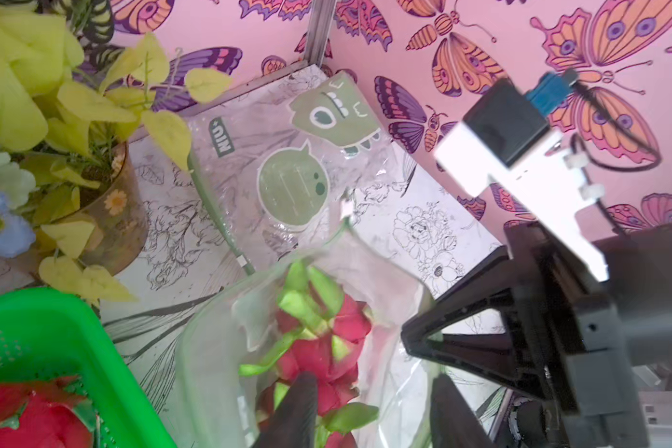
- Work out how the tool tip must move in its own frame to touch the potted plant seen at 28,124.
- left 10.8 in; up 1.1 in; forward 7.6 in
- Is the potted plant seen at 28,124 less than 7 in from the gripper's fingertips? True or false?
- false
